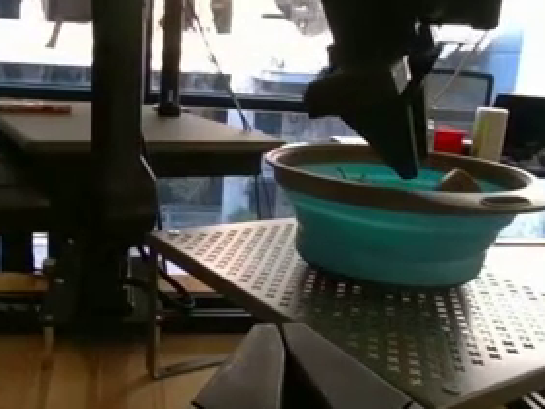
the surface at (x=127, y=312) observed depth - 0.644 m.
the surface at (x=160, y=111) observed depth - 1.410 m.
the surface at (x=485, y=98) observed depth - 3.580 m.
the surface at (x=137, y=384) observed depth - 0.555 m.
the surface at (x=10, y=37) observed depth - 3.141 m.
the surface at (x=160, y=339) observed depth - 0.646 m.
